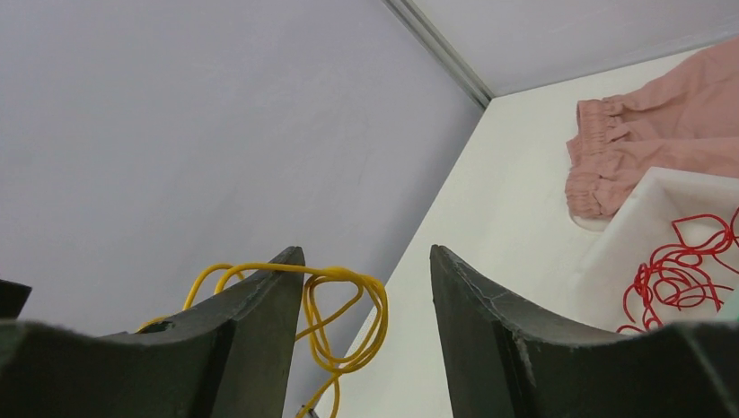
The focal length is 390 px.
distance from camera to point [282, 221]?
Approx. 0.667 m.
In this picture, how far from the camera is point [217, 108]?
Approx. 0.608 m.
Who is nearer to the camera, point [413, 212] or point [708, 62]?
Point [708, 62].
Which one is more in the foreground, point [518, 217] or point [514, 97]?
Point [518, 217].
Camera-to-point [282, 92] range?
Approx. 0.655 m.
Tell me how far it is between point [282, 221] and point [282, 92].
Approx. 0.218 m.
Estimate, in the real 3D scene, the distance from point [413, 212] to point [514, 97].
Approx. 0.302 m.
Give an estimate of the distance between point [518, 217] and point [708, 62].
Approx. 0.281 m.
